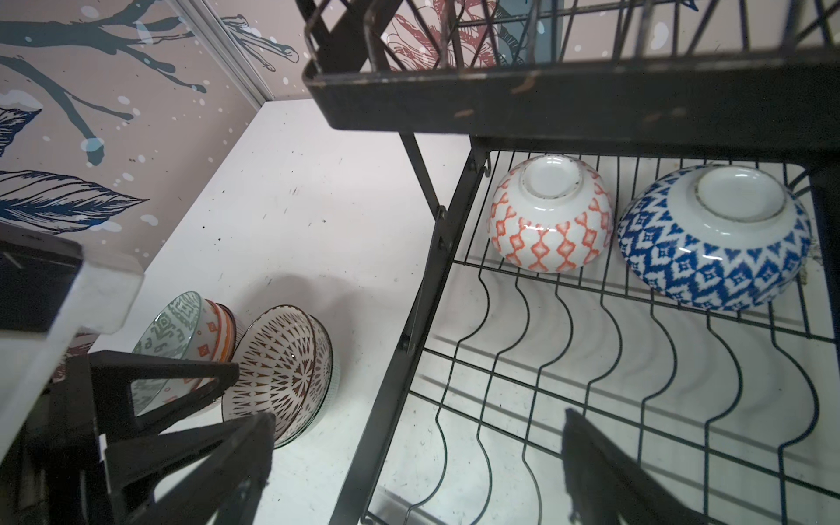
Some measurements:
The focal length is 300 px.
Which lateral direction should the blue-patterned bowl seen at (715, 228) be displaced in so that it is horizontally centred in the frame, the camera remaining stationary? left
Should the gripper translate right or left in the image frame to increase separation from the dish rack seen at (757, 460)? left
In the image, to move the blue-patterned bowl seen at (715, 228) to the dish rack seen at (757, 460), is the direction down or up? down
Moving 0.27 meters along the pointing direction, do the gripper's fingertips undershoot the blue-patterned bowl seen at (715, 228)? no
